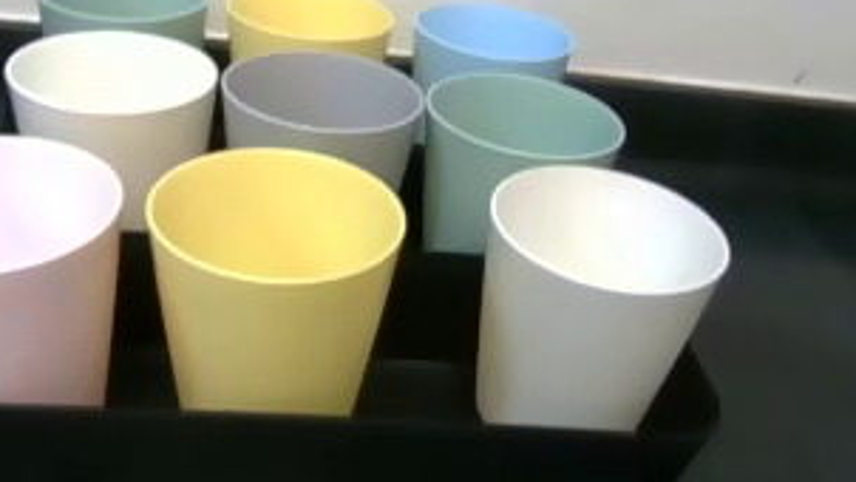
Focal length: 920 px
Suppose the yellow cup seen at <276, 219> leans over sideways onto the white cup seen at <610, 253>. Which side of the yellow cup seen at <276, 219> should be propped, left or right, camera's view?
right
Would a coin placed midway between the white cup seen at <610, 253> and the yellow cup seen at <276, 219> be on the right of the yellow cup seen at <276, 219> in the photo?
yes
